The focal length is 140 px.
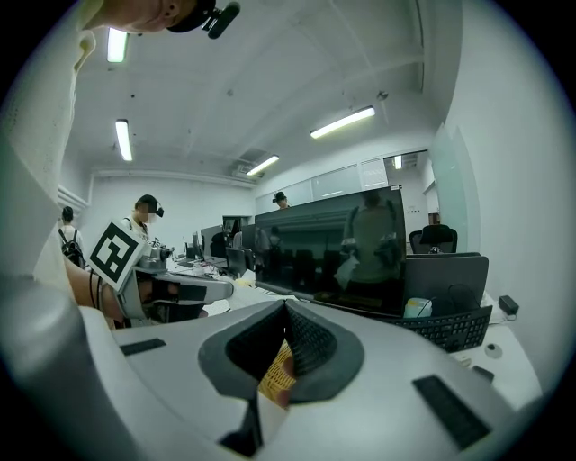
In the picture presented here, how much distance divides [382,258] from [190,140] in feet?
13.111

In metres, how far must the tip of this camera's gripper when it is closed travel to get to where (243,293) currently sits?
0.089

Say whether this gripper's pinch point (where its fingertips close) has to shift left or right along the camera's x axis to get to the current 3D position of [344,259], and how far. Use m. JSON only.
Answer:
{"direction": "right", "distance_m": 0.178}

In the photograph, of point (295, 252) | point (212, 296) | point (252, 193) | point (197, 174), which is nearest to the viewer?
point (212, 296)

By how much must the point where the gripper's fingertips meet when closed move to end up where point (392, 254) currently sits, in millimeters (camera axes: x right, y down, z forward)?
(282, 4, 195)

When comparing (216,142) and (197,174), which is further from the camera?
(197,174)

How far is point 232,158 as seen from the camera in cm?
353.5

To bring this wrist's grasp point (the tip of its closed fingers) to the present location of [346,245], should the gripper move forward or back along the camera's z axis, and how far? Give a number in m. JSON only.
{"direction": "forward", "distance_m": 0.280}

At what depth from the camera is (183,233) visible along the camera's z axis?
10.684ft

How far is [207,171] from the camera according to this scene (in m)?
3.602

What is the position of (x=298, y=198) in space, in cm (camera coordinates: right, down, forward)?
(28.5, -90.7, 356.2)

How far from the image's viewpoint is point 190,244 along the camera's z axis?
2.682 meters

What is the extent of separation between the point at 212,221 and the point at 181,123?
108.25 inches

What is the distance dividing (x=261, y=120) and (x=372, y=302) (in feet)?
11.368

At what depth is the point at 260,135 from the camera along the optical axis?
2899 millimetres

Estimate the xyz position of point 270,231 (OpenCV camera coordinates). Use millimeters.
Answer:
(-78, -2, 608)

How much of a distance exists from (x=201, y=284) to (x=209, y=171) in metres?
4.612

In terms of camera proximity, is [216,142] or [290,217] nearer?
[290,217]

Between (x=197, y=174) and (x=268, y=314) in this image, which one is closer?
(x=268, y=314)

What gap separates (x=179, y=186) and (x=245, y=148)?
2.192 m

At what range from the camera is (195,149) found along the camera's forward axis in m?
2.803

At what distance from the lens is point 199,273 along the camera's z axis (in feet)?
2.716

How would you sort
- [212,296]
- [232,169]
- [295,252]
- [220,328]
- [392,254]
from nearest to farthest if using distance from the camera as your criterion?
[220,328] < [212,296] < [392,254] < [295,252] < [232,169]

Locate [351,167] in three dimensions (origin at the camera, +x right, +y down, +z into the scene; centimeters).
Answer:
(136.3, -140.0, 258.8)

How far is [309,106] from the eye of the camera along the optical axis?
217.1 cm

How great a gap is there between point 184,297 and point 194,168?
14.950 feet

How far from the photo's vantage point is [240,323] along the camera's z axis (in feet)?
0.209
